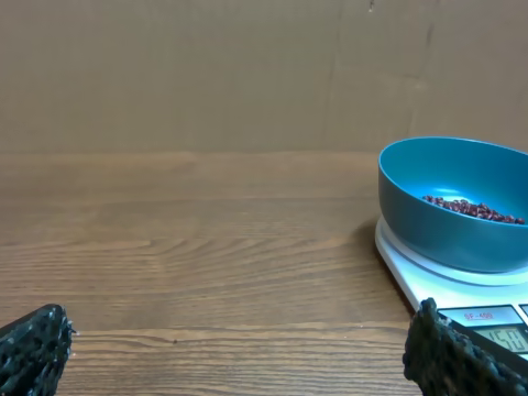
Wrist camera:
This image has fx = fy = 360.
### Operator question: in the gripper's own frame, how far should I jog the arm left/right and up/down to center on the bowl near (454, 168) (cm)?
The alignment correction needed for the bowl near (454, 168) in the gripper frame is 23.1 cm to the right and 6.9 cm down.

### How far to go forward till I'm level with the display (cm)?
About 12.1 cm along the axis.

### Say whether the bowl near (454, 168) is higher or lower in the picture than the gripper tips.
In the picture, the bowl near (454, 168) appears higher than the gripper tips.

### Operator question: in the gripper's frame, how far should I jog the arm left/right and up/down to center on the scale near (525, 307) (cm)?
It's 22.6 cm to the right and 13.1 cm down in the gripper's frame.

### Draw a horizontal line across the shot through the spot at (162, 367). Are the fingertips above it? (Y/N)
Y.

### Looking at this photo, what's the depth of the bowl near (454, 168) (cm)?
I'd say 38.8 cm.

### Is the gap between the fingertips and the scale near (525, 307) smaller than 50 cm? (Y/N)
Y

